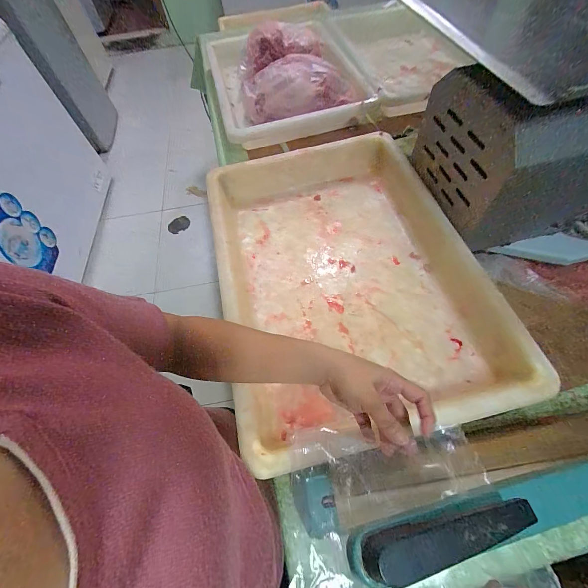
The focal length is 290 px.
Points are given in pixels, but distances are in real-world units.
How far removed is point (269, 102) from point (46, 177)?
1.509m

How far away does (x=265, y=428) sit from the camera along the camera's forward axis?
392 mm

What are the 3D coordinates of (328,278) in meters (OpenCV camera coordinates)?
(0.067, -0.030, 0.555)

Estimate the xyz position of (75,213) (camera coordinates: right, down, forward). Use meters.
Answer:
(-1.290, -0.476, 1.701)

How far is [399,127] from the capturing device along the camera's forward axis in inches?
32.15

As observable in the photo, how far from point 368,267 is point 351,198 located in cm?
19.4

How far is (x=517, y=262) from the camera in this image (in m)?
0.529

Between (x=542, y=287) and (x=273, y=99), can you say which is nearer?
(x=542, y=287)

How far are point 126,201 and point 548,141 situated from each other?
195.6cm

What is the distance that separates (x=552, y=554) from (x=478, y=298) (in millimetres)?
342

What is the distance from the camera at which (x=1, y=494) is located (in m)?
0.115

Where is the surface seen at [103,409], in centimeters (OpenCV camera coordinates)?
(-10.5, 6.4, 15.8)

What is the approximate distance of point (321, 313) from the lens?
0.519 m

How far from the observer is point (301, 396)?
17.56 inches

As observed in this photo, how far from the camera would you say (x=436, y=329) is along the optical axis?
1.608 feet

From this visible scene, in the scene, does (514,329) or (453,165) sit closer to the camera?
(514,329)

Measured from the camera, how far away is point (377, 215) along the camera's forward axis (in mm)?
625

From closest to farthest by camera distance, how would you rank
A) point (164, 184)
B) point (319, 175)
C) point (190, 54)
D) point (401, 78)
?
point (319, 175)
point (401, 78)
point (164, 184)
point (190, 54)

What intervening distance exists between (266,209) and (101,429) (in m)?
0.574

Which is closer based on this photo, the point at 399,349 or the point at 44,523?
the point at 44,523

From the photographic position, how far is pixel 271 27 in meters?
0.860

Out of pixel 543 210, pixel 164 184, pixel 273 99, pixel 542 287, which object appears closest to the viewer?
pixel 543 210

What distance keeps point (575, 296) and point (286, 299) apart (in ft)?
1.699
